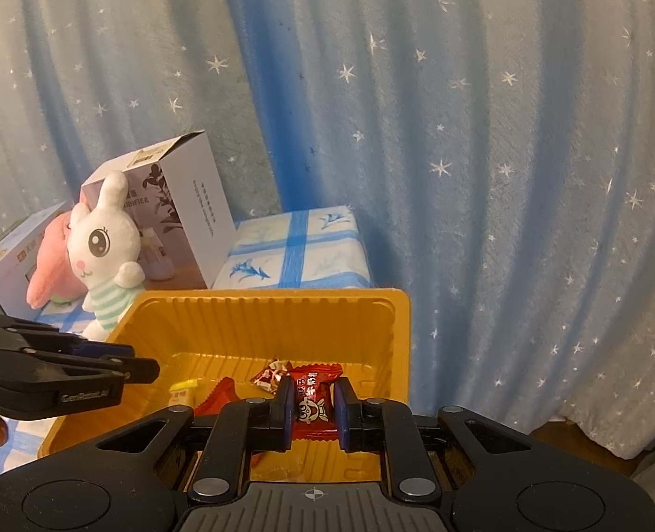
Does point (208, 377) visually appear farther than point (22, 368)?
Yes

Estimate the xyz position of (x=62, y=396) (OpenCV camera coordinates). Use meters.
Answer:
(-0.125, 0.058, 0.123)

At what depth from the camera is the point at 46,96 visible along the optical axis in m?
0.564

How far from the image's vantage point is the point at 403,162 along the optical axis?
494 mm

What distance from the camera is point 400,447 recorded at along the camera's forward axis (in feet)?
0.224

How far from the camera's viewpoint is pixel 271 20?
1.486ft

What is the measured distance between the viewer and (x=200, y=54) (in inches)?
17.12

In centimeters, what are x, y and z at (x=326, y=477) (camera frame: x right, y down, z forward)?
(0.1, 15.3, 22.4)

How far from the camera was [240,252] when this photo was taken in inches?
19.95

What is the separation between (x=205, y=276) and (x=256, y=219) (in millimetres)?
187

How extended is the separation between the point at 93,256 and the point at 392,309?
0.311 m

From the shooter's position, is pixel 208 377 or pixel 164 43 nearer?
pixel 208 377

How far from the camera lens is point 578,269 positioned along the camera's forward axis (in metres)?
0.538

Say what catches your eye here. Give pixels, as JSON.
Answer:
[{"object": "red candy", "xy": [312, 399]}]

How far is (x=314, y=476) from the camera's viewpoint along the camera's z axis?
0.225 metres

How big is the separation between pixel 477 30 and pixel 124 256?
20.10 inches

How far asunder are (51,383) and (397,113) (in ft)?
1.564

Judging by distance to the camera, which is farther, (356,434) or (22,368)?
(22,368)
